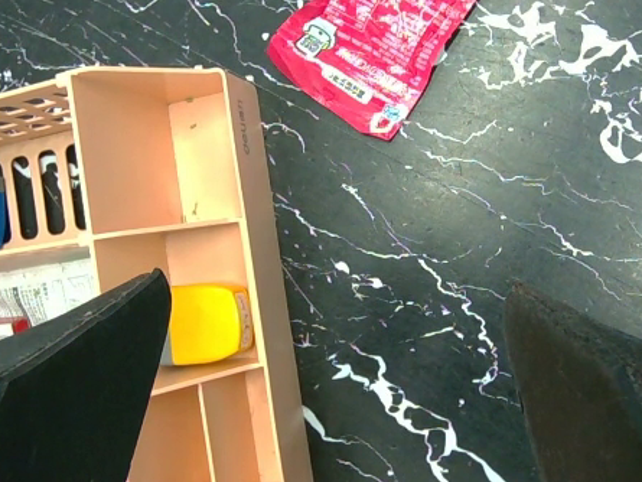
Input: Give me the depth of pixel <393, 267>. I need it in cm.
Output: 32.5
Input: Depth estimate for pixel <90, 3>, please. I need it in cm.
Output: 37.6
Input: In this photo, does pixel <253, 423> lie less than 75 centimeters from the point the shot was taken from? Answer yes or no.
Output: yes
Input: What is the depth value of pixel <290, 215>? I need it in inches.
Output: 13.5
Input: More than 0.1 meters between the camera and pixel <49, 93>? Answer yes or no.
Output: yes
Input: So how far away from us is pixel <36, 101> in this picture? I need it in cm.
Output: 31.5
